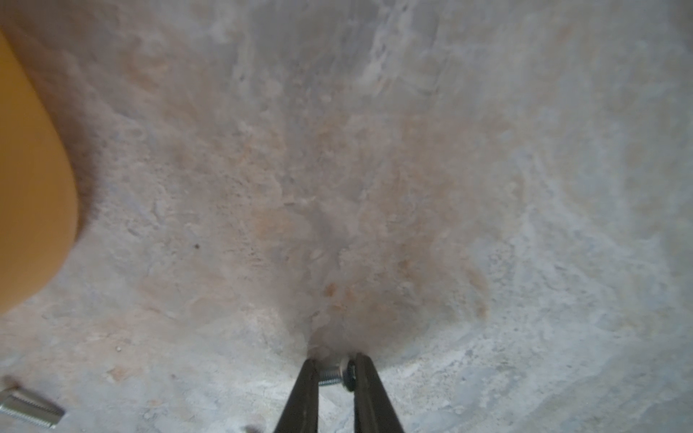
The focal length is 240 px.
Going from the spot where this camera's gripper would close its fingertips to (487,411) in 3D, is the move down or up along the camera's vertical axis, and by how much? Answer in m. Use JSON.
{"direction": "down", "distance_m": 0.024}

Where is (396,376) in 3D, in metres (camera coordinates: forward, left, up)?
(0.099, -0.025, -0.056)

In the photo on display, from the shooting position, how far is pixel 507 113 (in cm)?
6.7

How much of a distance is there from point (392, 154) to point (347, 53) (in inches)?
1.06

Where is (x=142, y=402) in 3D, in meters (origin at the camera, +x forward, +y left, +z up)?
(0.105, 0.084, -0.070)

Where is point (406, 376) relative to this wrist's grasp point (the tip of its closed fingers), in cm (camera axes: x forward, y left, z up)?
(0.4, -2.9, -0.5)

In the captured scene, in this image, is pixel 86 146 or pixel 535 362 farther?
pixel 535 362

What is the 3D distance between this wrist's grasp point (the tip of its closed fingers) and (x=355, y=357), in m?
0.008

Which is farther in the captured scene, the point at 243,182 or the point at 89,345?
the point at 89,345

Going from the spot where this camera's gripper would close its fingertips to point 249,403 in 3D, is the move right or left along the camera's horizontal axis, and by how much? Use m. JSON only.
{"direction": "left", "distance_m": 0.037}

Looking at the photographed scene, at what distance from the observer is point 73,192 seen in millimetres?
66

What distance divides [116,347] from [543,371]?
0.171 meters

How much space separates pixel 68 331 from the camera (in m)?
0.092

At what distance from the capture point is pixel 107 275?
8.4 centimetres

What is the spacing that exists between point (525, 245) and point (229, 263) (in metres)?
0.099

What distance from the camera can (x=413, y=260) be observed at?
0.270ft

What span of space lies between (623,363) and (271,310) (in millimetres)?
141

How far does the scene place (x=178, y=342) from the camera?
0.094 meters

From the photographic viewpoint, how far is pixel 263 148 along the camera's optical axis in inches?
2.77

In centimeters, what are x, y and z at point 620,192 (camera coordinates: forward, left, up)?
(7.5, -8.7, 1.1)

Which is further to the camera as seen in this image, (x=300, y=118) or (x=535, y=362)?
(x=535, y=362)

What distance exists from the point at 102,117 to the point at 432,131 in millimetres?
92

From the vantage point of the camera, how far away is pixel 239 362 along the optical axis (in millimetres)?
97

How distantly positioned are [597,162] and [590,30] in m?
0.033

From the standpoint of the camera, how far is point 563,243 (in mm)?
80
